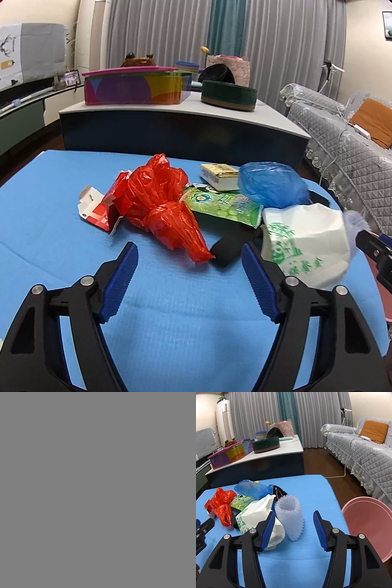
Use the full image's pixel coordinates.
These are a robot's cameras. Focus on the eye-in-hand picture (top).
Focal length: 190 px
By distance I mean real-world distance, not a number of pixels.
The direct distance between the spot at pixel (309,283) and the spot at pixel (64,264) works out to 26cm.
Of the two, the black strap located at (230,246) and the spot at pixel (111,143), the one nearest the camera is the black strap located at (230,246).
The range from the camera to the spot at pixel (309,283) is 14cm.
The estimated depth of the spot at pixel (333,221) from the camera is 15cm.
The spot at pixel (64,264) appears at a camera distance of 16cm.
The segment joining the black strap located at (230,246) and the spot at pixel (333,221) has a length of 11cm.
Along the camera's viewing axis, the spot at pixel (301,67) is 154cm out.
